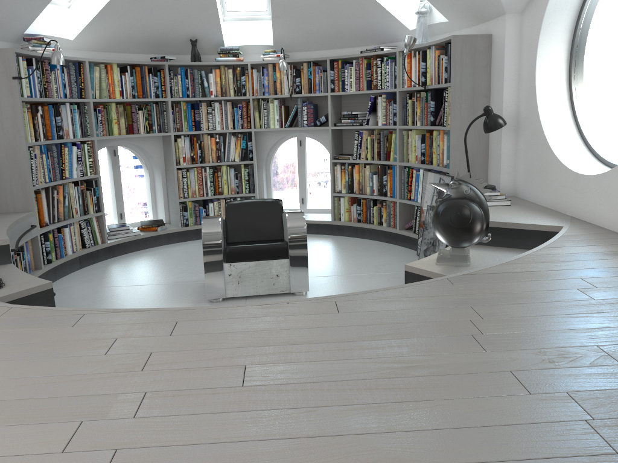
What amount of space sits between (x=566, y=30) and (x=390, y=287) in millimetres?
2848

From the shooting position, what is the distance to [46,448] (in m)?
1.27

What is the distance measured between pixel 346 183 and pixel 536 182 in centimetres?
244

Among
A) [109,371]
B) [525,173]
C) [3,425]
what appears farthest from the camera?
[525,173]

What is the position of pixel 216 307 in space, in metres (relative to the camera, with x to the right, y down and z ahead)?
(-0.38, 0.37, 2.17)

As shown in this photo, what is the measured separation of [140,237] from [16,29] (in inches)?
93.1

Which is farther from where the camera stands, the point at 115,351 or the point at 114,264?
the point at 114,264

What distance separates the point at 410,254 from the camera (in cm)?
542

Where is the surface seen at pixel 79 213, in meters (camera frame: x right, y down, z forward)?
(-2.29, -0.02, 5.34)

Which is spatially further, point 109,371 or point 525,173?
point 525,173

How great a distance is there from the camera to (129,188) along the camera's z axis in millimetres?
24665

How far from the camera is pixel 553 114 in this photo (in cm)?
406

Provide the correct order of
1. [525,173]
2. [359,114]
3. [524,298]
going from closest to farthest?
[524,298]
[525,173]
[359,114]

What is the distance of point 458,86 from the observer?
4.61 metres

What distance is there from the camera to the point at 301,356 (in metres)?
1.70

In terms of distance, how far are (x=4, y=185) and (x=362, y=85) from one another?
3622mm

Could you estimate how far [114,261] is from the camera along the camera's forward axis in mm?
5541

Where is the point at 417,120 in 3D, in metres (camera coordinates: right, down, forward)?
(1.09, -0.95, 5.35)

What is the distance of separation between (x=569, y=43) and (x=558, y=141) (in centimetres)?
77

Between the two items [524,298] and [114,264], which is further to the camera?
[114,264]

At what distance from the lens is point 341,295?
2.26 meters

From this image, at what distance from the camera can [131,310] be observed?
2.17 m

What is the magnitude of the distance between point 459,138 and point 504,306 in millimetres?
2884
